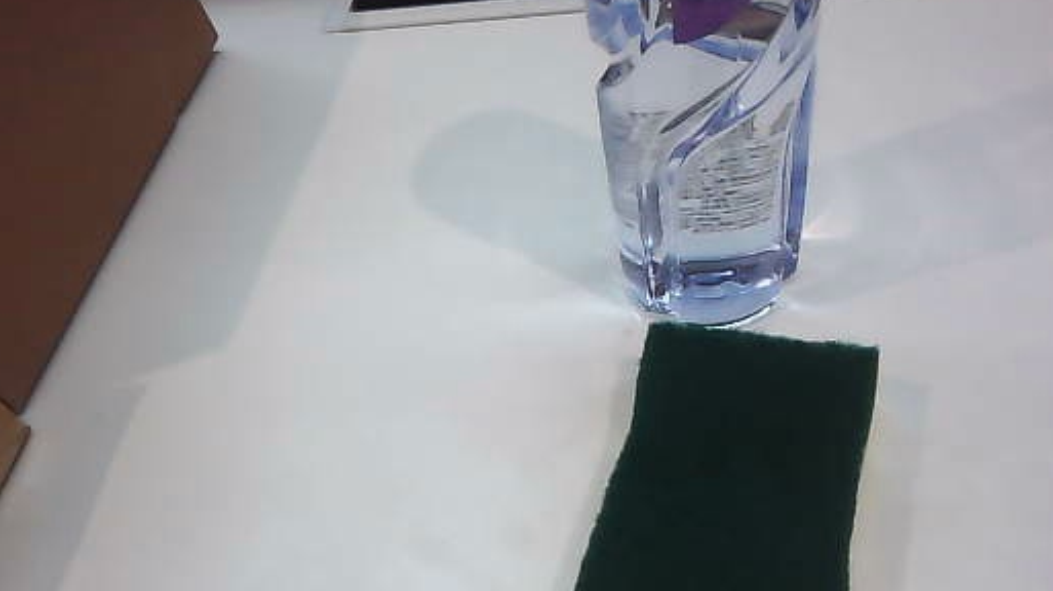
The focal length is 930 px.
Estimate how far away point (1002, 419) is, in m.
0.28
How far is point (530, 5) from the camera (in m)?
0.46
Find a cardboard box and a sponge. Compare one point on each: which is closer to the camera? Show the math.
Cardboard box: pixel (3, 62), depth ≈ 35.8 cm
Sponge: pixel (715, 569), depth ≈ 25.2 cm
Comparison: 25.2 < 35.8
Closer to the camera: sponge
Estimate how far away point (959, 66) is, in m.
0.37
